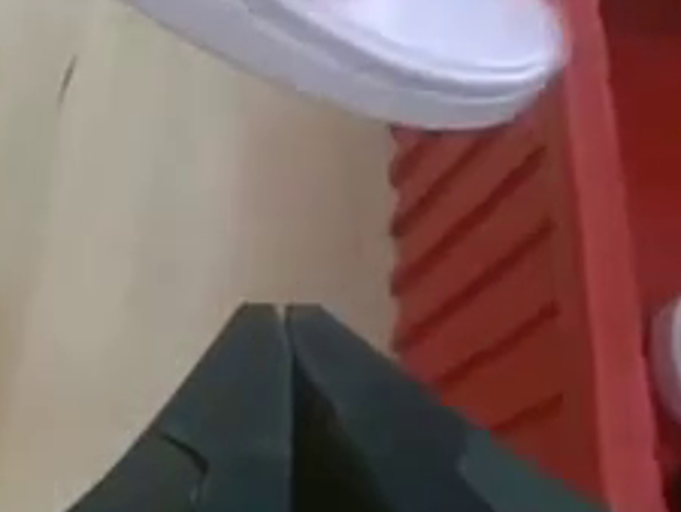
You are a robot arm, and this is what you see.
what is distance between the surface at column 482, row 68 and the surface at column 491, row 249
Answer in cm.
17.3 cm

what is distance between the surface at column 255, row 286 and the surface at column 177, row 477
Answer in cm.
41.9 cm

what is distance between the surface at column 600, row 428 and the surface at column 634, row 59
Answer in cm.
39.9 cm

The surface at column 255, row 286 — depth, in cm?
48.6 cm

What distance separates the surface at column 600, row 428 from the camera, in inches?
11.3 in

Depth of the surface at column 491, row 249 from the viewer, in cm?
39.8 cm

